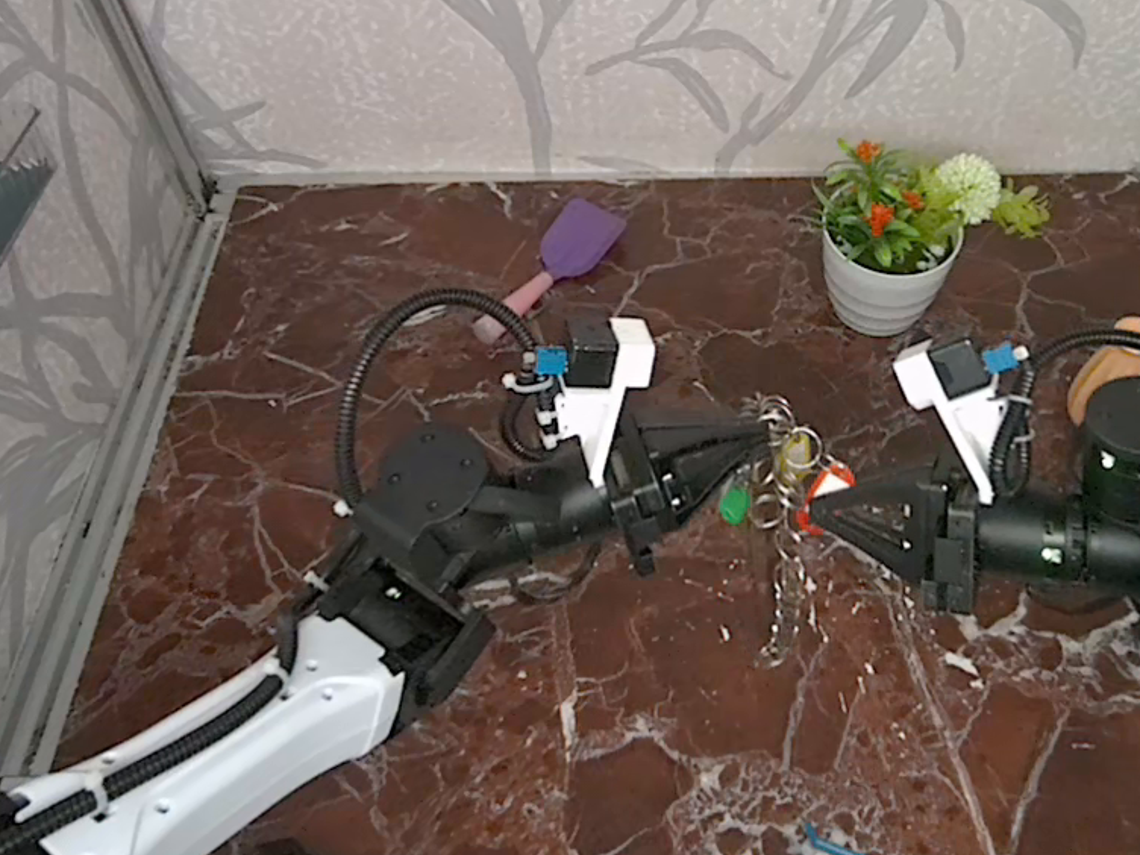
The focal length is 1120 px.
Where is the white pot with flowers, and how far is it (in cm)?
(890, 235), 99.2 cm
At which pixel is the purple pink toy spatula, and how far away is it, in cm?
(579, 235), 117.5 cm
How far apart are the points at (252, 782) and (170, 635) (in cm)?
46.5
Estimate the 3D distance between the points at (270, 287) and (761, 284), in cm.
50.4
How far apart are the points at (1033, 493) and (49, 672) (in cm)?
79.7
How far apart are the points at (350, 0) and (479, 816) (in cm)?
74.1
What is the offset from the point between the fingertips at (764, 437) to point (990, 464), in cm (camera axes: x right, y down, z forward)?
11.7, 0.5, -6.7
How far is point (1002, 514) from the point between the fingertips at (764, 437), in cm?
14.3
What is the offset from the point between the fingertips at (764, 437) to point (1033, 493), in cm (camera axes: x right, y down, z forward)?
14.5, 2.4, -5.3
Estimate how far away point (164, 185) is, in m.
1.226
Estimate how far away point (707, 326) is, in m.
1.109
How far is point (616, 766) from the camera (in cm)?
84.4
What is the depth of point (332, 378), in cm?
107.0
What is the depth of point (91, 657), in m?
0.898
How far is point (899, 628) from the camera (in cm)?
91.0
